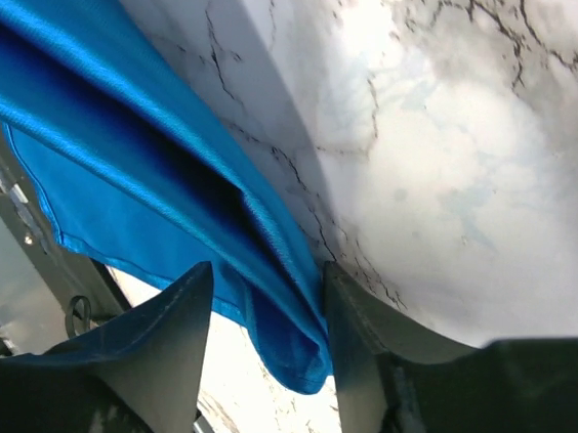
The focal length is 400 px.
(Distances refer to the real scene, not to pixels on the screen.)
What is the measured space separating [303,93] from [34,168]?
0.22m

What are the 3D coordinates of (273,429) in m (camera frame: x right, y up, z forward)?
(-0.010, -0.132, 0.247)

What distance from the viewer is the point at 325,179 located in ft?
0.44

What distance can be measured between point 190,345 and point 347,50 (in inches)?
3.60

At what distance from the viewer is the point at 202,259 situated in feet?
0.62

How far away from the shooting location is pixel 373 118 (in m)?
0.11

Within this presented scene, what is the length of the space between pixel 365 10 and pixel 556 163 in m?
0.06

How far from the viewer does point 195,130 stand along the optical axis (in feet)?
0.35

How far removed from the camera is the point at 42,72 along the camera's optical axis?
3.94 inches

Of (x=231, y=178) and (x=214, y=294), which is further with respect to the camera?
(x=214, y=294)

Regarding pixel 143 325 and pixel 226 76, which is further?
pixel 226 76

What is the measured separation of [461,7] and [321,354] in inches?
4.73

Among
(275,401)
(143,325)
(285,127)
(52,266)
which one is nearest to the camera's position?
(143,325)

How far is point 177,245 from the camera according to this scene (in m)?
0.20

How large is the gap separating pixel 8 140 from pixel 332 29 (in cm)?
25.2

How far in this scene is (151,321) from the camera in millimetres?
88

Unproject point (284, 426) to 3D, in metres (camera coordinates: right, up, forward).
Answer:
(-0.003, -0.124, 0.237)

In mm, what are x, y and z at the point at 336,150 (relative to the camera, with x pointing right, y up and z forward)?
(15, 20, 126)

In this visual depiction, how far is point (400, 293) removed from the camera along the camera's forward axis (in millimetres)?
138

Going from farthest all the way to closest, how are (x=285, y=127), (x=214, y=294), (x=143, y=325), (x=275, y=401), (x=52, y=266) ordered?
(x=52, y=266), (x=275, y=401), (x=214, y=294), (x=285, y=127), (x=143, y=325)

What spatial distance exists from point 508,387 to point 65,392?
4.9 centimetres

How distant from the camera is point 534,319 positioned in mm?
114

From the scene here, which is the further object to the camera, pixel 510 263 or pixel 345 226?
pixel 345 226
